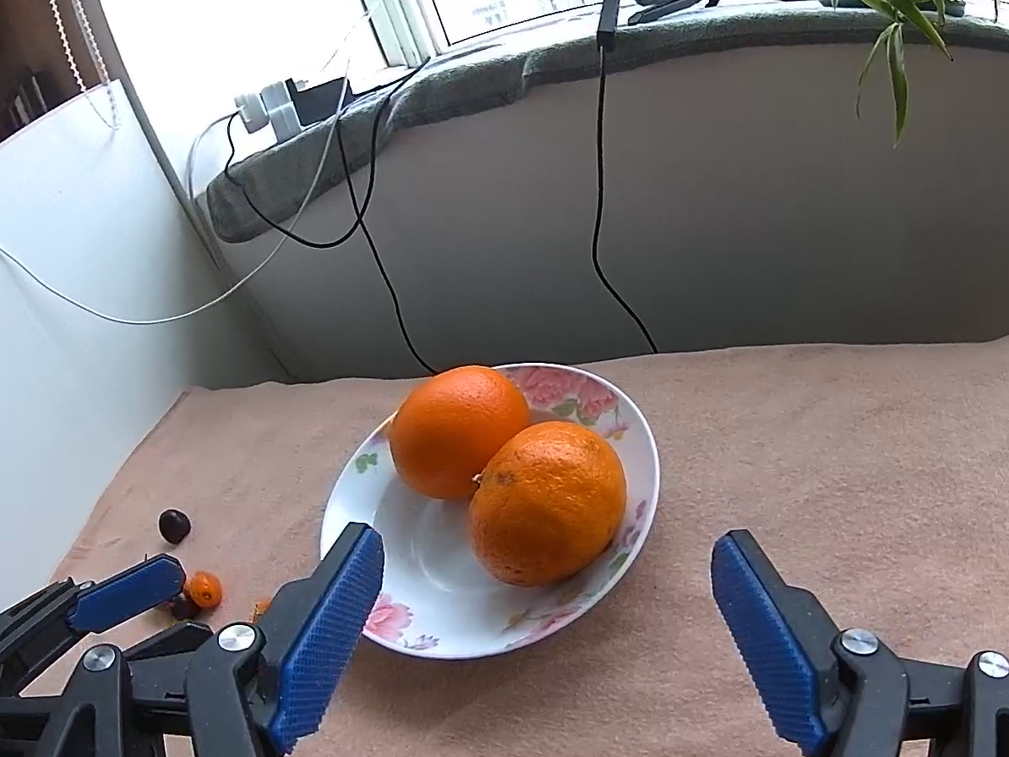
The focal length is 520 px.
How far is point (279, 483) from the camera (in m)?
0.349
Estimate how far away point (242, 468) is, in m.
0.378
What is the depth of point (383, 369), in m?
0.605
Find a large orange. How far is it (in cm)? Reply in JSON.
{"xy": [547, 510], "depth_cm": 18.7}
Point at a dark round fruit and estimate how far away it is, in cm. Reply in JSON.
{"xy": [176, 525], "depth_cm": 33.2}
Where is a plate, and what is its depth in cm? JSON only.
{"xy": [439, 605], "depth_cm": 23.0}
